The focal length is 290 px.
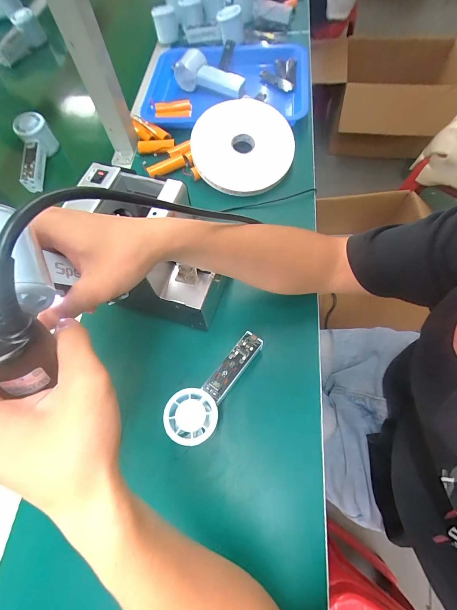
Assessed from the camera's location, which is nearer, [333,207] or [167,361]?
[167,361]

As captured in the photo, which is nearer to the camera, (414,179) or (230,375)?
(230,375)

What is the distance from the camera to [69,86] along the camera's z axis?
91.3 centimetres

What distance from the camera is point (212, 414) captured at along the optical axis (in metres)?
0.312

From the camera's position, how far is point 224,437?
1.158 ft

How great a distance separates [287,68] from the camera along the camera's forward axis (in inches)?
25.02

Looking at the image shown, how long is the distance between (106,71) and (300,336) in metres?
0.513

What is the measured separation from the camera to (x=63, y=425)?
15.7 centimetres

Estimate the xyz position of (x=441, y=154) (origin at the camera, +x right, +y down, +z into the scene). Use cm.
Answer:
(67.9, -47.9, 91.4)

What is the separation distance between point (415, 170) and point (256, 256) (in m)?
1.031

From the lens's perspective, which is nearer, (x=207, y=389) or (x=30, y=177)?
(x=207, y=389)

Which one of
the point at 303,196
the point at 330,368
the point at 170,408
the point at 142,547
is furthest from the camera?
the point at 330,368

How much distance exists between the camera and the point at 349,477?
0.467 m

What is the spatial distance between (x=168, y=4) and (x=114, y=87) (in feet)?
1.601

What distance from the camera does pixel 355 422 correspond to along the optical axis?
482mm

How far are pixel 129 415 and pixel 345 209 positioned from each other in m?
0.988

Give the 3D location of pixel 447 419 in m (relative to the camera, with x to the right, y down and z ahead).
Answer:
(0.194, 0.102, 0.253)

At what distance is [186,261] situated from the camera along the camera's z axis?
0.970 feet

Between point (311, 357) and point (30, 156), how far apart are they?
0.629 metres

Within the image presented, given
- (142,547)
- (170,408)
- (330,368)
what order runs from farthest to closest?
(330,368) > (170,408) > (142,547)

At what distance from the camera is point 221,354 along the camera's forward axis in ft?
1.334

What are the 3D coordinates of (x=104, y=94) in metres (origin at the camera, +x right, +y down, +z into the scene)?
(-0.206, -0.350, 0.476)

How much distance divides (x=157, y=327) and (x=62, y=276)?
0.187 metres
